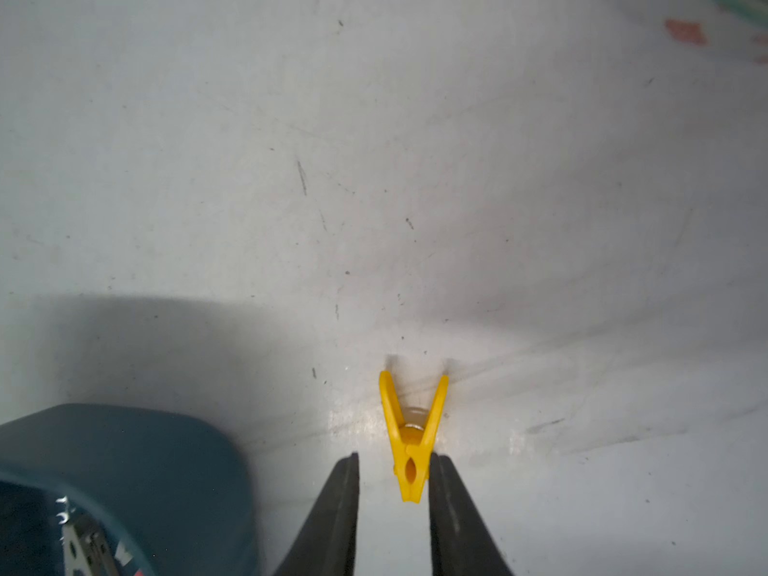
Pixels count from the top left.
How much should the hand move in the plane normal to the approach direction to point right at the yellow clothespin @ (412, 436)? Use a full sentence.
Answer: The sideways and vertical offset from the gripper's axis to the yellow clothespin @ (412, 436) is 6 millimetres right and 30 millimetres down.
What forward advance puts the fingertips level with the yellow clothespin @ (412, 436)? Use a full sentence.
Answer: For the fingertips to be even with the yellow clothespin @ (412, 436), the arm must advance 38 millimetres.
